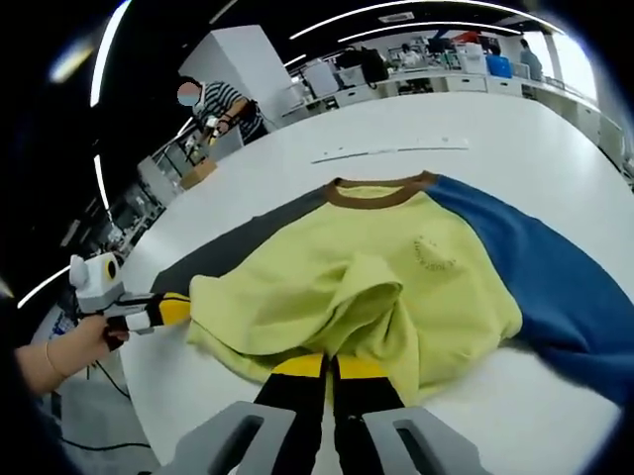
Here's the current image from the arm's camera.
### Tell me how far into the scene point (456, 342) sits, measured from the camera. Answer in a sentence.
Measured from the camera, point (456, 342) is 9.2 cm away.

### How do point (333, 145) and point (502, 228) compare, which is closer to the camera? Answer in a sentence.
Depth-wise, of point (333, 145) and point (502, 228), the nearer is point (502, 228).

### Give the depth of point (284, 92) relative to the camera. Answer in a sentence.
Point (284, 92) is at a depth of 193.9 cm.

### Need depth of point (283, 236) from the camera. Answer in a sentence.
From where the picture was taken, point (283, 236) is about 24.1 cm away.

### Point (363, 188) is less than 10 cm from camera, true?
no

